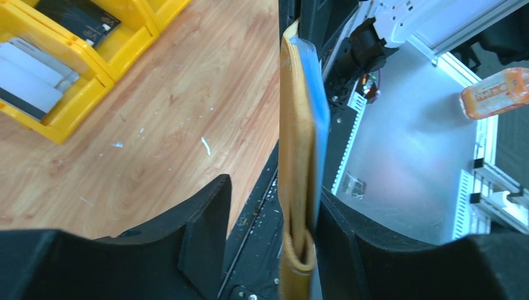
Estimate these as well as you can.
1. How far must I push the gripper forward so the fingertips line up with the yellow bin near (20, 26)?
27.7 cm
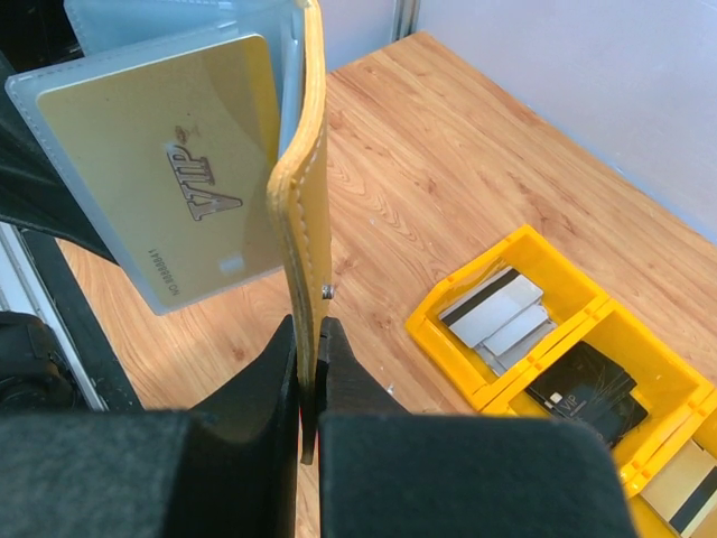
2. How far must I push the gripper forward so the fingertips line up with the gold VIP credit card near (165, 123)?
2.7 cm
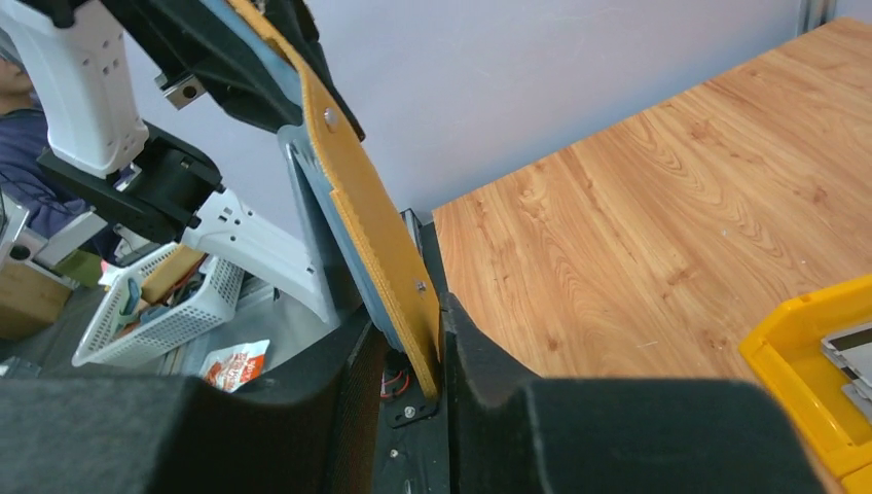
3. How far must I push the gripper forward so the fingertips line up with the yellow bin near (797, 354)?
10.8 cm
